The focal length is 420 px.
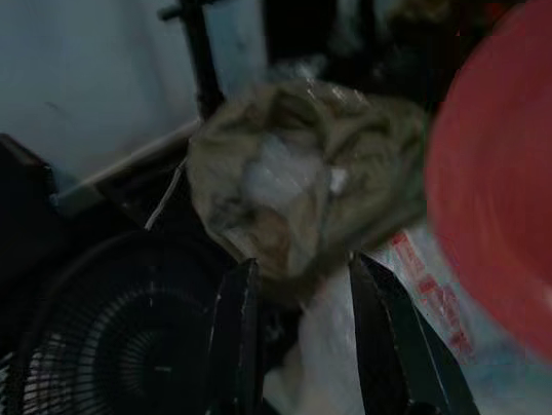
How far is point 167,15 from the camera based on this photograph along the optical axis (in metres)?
1.14

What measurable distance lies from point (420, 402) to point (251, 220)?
2.555ft

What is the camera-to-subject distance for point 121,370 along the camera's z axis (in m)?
0.48

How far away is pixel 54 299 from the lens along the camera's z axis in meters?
0.42

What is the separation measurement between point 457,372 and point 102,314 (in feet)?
1.53

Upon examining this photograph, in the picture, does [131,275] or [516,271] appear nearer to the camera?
[516,271]

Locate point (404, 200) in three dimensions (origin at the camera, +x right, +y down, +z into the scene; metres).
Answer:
(0.268, -0.014, 0.887)

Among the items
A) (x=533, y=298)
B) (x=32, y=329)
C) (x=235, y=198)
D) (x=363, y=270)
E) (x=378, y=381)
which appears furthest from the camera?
(x=235, y=198)

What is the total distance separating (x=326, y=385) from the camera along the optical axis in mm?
841

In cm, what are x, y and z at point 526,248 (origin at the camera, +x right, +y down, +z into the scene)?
(13.9, 2.2, 23.6)

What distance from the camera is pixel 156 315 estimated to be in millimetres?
525

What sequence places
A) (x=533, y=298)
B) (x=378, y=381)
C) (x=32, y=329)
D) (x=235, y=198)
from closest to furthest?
(x=378, y=381), (x=533, y=298), (x=32, y=329), (x=235, y=198)

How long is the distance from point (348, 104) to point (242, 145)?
313 millimetres

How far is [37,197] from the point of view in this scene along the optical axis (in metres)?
0.95

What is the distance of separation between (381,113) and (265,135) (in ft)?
0.90

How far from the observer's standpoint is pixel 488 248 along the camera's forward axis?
24.4cm

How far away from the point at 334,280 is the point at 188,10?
0.85 metres

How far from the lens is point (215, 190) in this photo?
0.77m

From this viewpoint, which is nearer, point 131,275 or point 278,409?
point 131,275

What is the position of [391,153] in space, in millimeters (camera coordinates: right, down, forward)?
(227, -106, 839)

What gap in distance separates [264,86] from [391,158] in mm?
313

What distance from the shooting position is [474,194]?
243 millimetres

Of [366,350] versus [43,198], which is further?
[43,198]
